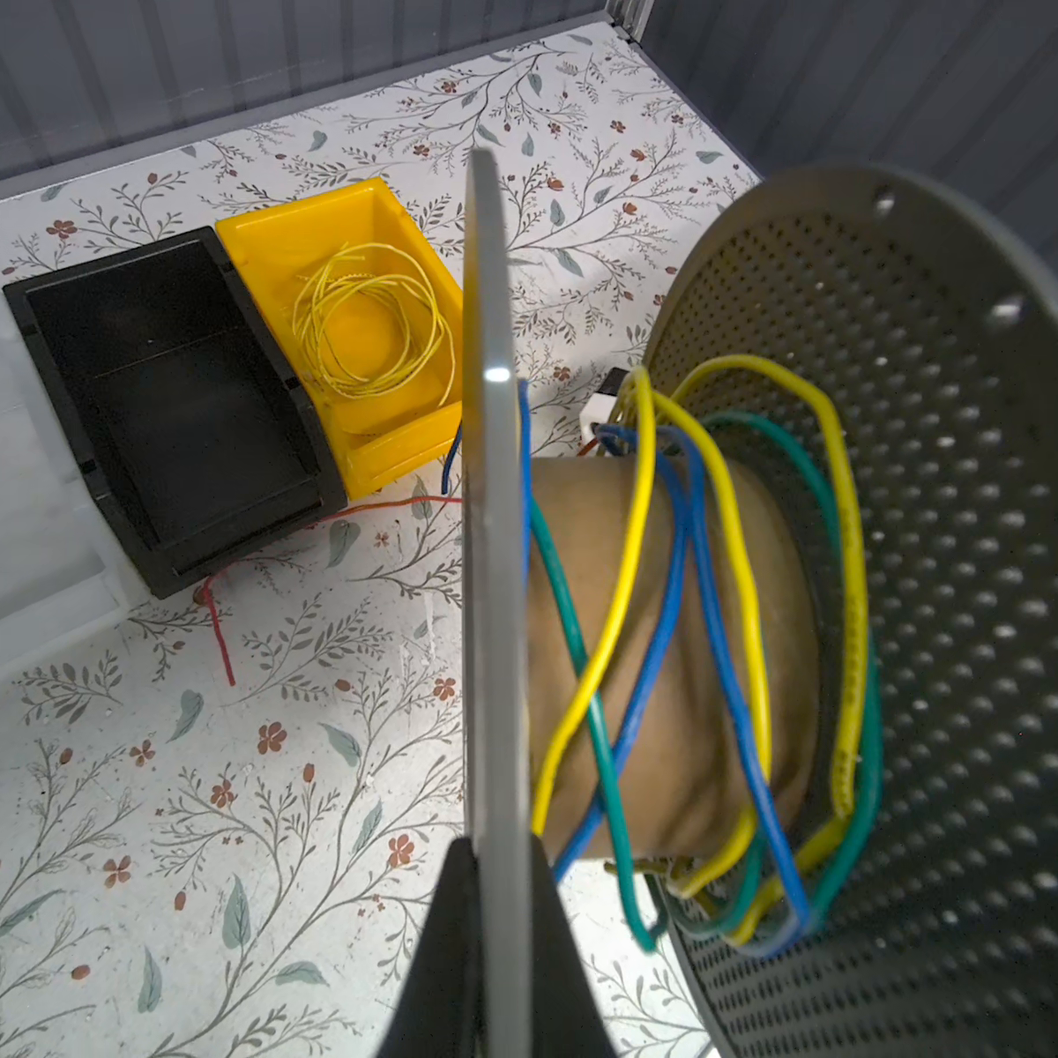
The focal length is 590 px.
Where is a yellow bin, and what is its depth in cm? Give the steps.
Location: (393, 450)
Edges: (307, 198), (437, 459)
Apparent span = sqrt((437 - 307)**2 + (459 - 198)**2) = 292 px
Real span ~ 18.5 cm
Distance = focal length * real span / apparent span = 590 * 18.5 / 292 = 37.4 cm
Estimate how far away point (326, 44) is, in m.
0.553
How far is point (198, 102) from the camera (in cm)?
52.5
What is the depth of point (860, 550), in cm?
8.9
